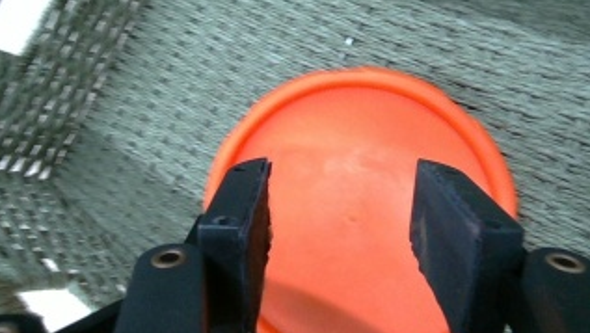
Q: Depth-wise, which is further back, point (490, 43) or point (239, 242)?
A: Point (490, 43) is more distant.
Q: Now determine: point (164, 77) or point (402, 69), which is farther from the camera?
A: point (164, 77)
Q: is the camera less than 15 cm away from point (136, 92)
A: no
Q: distance from camera to point (123, 224)?
A: Depth: 29.1 cm.
Q: Along the viewing direction, how far away is point (589, 106)?
A: Approximately 18.3 cm.
